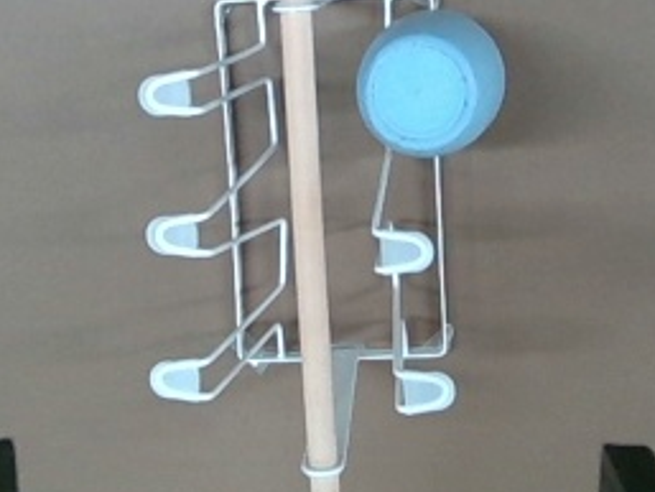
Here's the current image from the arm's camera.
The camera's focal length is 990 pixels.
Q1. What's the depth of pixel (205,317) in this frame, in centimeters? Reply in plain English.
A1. Along the camera's viewing axis, pixel (205,317) is 65.1 centimetres out.

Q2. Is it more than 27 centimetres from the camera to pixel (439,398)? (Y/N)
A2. Y

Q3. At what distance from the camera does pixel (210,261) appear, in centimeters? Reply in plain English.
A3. From the viewpoint of this photo, pixel (210,261) is 64.1 centimetres away.

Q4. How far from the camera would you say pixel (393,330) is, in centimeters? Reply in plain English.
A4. The camera sees pixel (393,330) at a depth of 63.3 centimetres.

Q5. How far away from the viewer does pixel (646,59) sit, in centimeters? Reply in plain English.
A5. Pixel (646,59) lies at roughly 58.5 centimetres from the camera.

